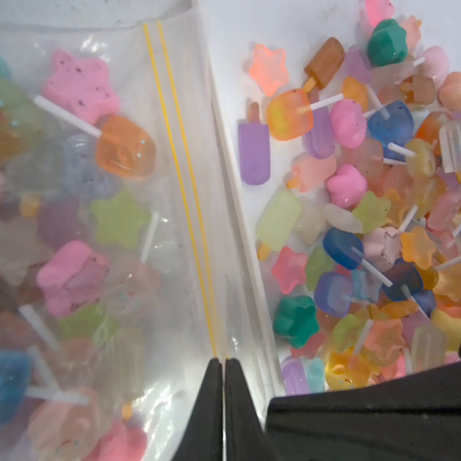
Prompt: Checking alignment with the ziploc bag @ x=54, y=296: does the arm go left or right?
Response: From what I can see, left.

Prompt: Move the jaws to point at the yellow zip strip @ x=160, y=28: how far each way?
Response: Go 0.029 meters left and 0.108 meters up.

Prompt: Looking through the gripper camera, what's the vertical distance between the gripper's aim line and the ziploc bag @ x=54, y=296?
Response: Should be 0.028 meters up.

Prompt: Along the approach axis only, how far from the fingertips to the ziploc bag @ x=54, y=296?
Response: That'd be 0.006 meters.

Prompt: Advance the TCP 0.1 meters along its approach direction: would it remain short of the yellow zip strip @ x=160, y=28?
Response: no

